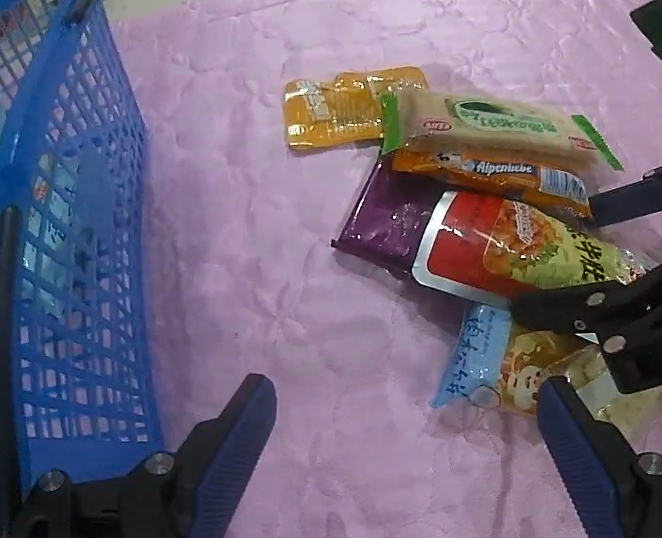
Input: Depth-wise, which is further back, pixel [190, 157] or pixel [247, 5]?
Output: Looks like pixel [247, 5].
Input: From the camera's point of view, which is nearer: pixel [535, 528] or pixel [378, 65]?
Output: Pixel [535, 528] is nearer.
Input: Work out which of pixel [210, 183] and pixel [519, 491] is closer to the camera.
Output: That would be pixel [519, 491].
